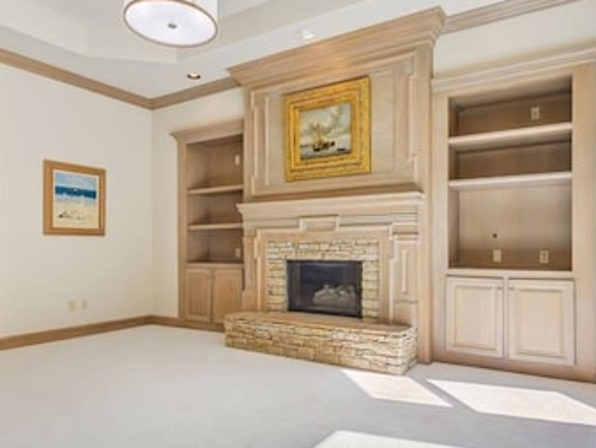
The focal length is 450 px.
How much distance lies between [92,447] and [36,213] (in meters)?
3.54

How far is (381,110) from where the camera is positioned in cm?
436

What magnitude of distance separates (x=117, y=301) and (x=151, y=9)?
399cm

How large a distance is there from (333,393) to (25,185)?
4055mm

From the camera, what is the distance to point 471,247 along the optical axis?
168 inches

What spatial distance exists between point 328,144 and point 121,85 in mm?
2958

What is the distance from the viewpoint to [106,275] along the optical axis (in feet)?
18.9

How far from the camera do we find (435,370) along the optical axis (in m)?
3.71

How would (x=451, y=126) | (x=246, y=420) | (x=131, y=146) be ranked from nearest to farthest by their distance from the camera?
1. (x=246, y=420)
2. (x=451, y=126)
3. (x=131, y=146)

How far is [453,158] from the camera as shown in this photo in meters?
4.27

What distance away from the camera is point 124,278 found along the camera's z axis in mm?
5977

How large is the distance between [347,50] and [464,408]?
335cm

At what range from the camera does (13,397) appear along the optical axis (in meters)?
3.19

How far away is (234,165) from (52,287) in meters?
2.66

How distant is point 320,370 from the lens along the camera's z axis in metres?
3.78

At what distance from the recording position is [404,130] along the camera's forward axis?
420 cm

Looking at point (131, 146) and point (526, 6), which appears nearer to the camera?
point (526, 6)

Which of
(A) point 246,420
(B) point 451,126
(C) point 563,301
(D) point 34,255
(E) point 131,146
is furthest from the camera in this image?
(E) point 131,146

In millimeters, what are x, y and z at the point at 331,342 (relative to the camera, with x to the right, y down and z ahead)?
(313, 1082, 3994)

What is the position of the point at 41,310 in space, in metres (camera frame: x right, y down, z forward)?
(-2.83, 0.98, 5.07)

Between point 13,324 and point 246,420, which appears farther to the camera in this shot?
point 13,324

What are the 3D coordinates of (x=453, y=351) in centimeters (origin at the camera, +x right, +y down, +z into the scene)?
(140, 115, 391)

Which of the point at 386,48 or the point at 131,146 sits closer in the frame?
the point at 386,48
